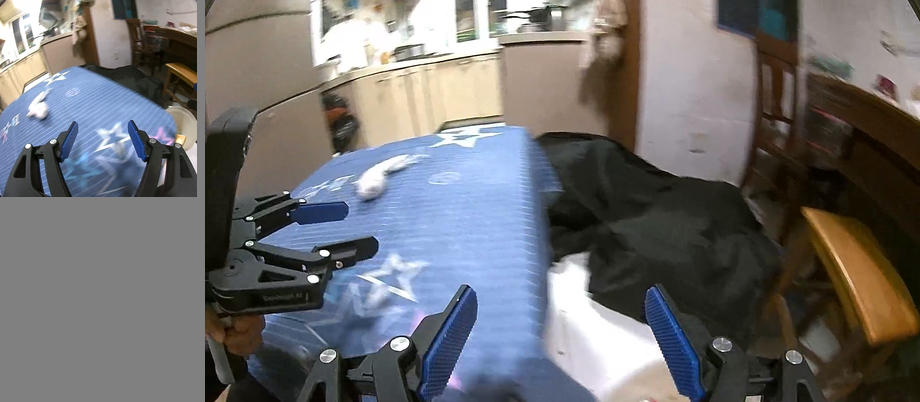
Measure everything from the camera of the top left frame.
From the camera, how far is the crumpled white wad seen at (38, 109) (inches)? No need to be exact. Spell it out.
eight inches

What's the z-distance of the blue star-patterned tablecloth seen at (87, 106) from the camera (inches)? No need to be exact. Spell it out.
nine inches

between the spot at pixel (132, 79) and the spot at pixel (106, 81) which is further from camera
the spot at pixel (132, 79)

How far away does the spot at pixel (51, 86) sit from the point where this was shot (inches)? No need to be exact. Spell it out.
fourteen inches

